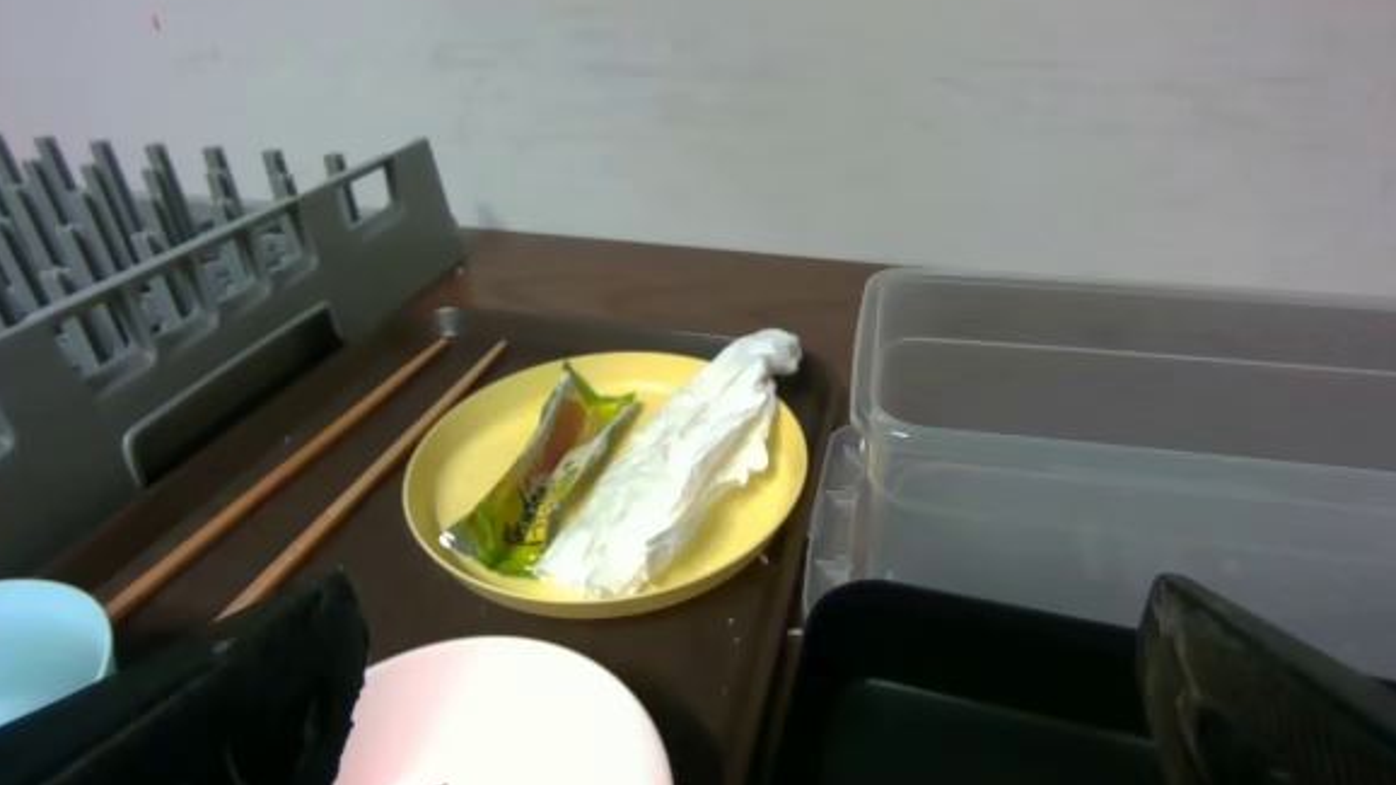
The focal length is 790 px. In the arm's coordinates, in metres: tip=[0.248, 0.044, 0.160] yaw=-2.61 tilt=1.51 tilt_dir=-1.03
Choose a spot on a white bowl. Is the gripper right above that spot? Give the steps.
White bowl: pixel (42, 624)
Where the gripper would land: below the picture
Error right in the picture ≈ -0.245 m
Error up in the picture ≈ 0.121 m
Picture right, in the arm's axes = (cos(yaw), sin(yaw)) = (cos(-2.61), sin(-2.61)) = (-0.862, -0.507)
Picture up, in the arm's axes = (-sin(yaw), cos(yaw)) = (0.507, -0.862)
Move = error right × picture right + error up × picture up = -0.245 × (-0.862, -0.507) + 0.121 × (0.507, -0.862) = (0.273, 0.020) m
New position = tip + move = (0.248, 0.044) + (0.273, 0.020) = (0.521, 0.064) m
Length of the move = √(0.273² + 0.020²) = 0.274 m
Lined up (within 0.02 m)? 0.274 ≥ 0.02, so no
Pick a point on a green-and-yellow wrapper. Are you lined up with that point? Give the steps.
Green-and-yellow wrapper: pixel (503, 535)
Where the gripper would land: below the picture
Error right in the picture ≈ -0.112 m
Error up in the picture ≈ 0.194 m
Picture right, in the arm's axes = (cos(yaw), sin(yaw)) = (cos(-2.61), sin(-2.61)) = (-0.862, -0.507)
Picture up, in the arm's axes = (-sin(yaw), cos(yaw)) = (0.507, -0.862)
Move = error right × picture right + error up × picture up = -0.112 × (-0.862, -0.507) + 0.194 × (0.507, -0.862) = (0.195, -0.110) m
New position = tip + move = (0.248, 0.044) + (0.195, -0.110) = (0.443, -0.066) m
Length of the move = √(0.195² + (-0.110)²) = 0.224 m
Lined up (within 0.02 m)? 0.224 ≥ 0.02, so no
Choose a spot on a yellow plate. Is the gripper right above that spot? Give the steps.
Yellow plate: pixel (467, 452)
Where the gripper would land: below the picture
Error right in the picture ≈ -0.147 m
Error up in the picture ≈ 0.253 m
Picture right, in the arm's axes = (cos(yaw), sin(yaw)) = (cos(-2.61), sin(-2.61)) = (-0.862, -0.507)
Picture up, in the arm's axes = (-sin(yaw), cos(yaw)) = (0.507, -0.862)
Move = error right × picture right + error up × picture up = -0.147 × (-0.862, -0.507) + 0.253 × (0.507, -0.862) = (0.255, -0.144) m
New position = tip + move = (0.248, 0.044) + (0.255, -0.144) = (0.503, -0.100) m
Length of the move = √(0.255² + (-0.144)²) = 0.293 m
Lined up (within 0.02 m)? 0.293 ≥ 0.02, so no
